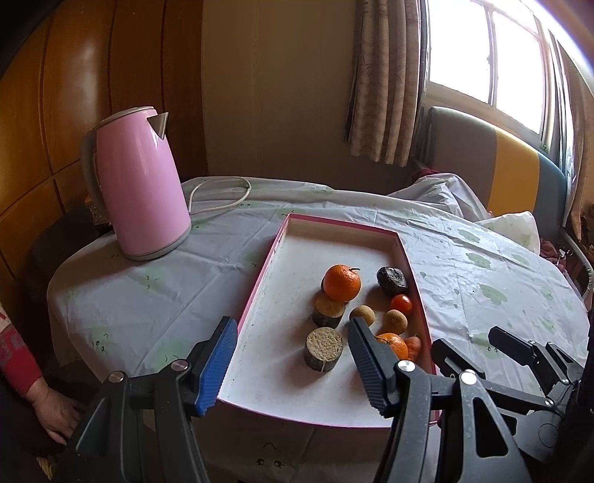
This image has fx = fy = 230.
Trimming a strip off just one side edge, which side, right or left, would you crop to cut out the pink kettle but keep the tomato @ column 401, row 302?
left
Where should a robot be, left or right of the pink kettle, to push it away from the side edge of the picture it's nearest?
left
